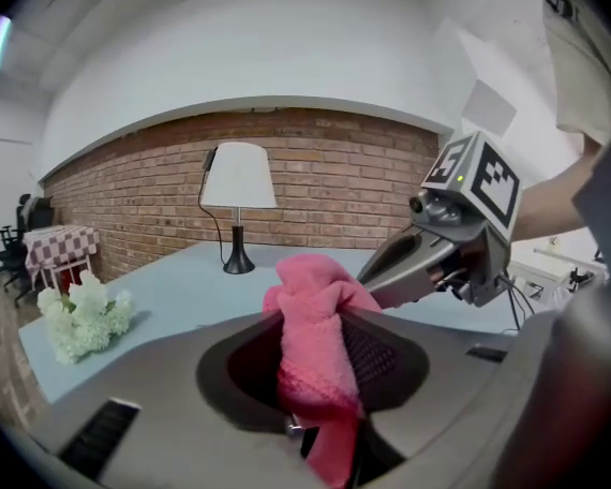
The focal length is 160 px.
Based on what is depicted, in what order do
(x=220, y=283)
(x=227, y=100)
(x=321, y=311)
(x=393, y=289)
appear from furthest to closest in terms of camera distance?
1. (x=227, y=100)
2. (x=220, y=283)
3. (x=393, y=289)
4. (x=321, y=311)

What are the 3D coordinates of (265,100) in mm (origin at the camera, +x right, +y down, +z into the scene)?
(-169, -612, 522)

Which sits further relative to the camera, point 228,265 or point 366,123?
point 366,123

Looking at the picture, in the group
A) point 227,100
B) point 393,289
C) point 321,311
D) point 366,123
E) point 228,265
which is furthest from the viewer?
point 366,123

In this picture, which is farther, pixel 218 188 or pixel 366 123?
pixel 366 123

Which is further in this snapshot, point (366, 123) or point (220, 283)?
point (366, 123)

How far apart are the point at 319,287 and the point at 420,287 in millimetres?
88

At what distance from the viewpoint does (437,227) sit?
0.12m

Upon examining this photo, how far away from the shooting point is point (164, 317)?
227mm

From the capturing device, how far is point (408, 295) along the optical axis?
0.408 feet

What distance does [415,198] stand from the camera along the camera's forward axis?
0.14 m

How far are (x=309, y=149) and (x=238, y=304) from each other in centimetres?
68.9

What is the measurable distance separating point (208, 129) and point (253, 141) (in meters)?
0.27

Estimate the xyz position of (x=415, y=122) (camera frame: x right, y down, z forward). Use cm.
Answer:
(54.2, -57.7, 57.0)

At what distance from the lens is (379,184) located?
0.72 m

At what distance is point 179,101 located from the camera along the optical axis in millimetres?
467

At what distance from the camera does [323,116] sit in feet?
2.08

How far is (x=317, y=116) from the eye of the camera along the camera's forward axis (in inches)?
24.96

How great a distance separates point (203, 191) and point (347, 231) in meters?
0.75

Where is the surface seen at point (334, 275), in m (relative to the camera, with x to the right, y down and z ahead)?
(0.021, 0.022, 0.113)

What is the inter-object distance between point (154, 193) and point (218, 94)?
0.65 m

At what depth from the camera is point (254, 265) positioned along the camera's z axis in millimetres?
511

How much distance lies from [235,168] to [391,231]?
752mm
